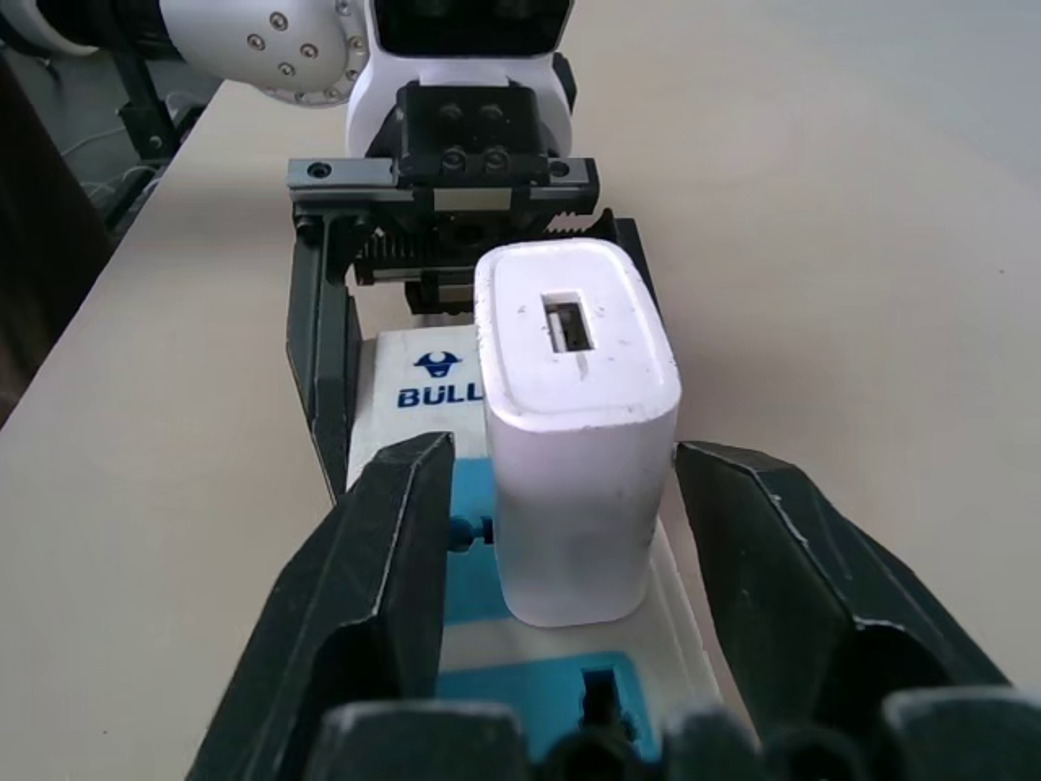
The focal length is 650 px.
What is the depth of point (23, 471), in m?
0.18
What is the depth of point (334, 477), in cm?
13.3
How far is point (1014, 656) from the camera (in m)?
0.14
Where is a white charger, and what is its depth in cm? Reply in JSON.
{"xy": [578, 440], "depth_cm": 8.2}
